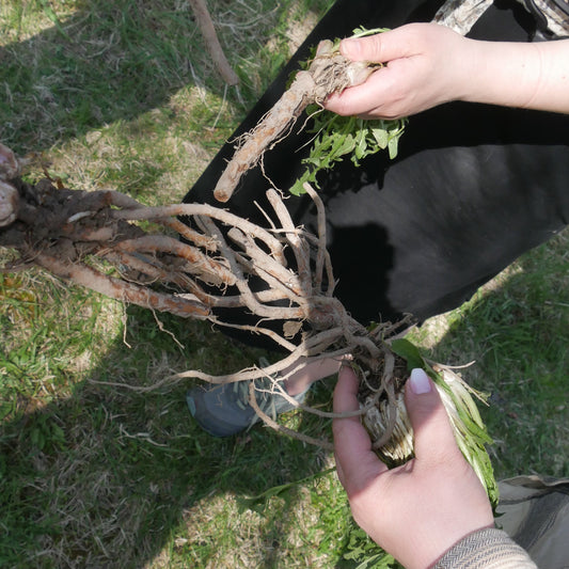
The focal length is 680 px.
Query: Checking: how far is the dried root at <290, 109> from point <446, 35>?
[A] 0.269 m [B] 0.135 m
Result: [B]
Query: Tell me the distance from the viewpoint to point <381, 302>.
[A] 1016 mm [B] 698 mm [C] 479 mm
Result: [B]
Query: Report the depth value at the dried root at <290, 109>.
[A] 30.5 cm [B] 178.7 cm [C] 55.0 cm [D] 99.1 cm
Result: [C]
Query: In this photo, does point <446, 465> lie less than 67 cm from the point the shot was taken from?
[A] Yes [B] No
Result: [A]
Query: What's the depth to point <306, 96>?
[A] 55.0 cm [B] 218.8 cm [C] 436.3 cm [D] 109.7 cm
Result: [A]
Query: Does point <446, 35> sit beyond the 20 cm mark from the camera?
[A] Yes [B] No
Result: [A]
